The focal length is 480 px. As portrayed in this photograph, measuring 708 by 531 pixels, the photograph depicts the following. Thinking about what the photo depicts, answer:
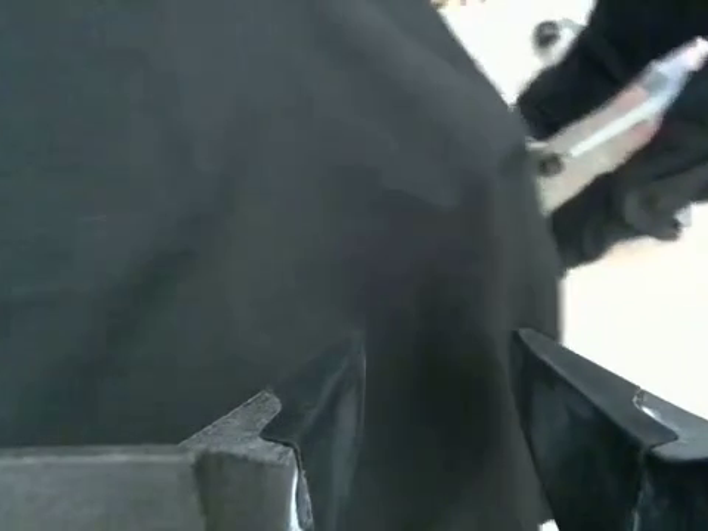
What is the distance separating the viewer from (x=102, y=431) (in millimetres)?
121

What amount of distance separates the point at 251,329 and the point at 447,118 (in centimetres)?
10.1

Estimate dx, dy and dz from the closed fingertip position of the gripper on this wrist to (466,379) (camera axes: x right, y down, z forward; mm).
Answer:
(17, 17, 43)

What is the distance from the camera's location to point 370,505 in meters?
0.135

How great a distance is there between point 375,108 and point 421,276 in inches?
2.40

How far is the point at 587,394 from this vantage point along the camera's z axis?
0.228ft

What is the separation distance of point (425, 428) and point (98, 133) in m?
0.127

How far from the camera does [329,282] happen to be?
0.481 ft

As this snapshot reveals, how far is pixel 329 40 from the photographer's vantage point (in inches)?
6.55

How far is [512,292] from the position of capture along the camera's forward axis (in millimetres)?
163

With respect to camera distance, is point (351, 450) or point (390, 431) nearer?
point (351, 450)

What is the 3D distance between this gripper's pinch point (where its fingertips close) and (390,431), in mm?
45

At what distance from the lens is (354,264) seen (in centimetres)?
15.0

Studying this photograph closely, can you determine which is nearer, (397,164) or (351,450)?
(351,450)

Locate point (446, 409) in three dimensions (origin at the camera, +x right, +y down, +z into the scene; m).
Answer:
(0.029, 0.045, 0.147)

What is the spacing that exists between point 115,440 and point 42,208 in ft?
0.206

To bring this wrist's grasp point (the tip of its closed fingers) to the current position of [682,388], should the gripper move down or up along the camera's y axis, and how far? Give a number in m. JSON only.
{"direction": "down", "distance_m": 0.291}

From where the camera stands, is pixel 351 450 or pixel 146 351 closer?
pixel 351 450

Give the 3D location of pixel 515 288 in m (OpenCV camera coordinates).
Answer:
(0.057, 0.008, 0.164)

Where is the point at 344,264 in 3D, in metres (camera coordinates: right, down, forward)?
(-0.003, 0.000, 0.149)

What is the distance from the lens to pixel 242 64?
0.156 m

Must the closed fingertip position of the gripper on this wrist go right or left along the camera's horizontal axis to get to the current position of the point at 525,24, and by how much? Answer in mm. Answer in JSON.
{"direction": "right", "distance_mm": 475}

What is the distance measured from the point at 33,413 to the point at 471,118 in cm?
15.9

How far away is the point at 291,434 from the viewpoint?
62 millimetres

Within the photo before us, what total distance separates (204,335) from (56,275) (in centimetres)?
3.9
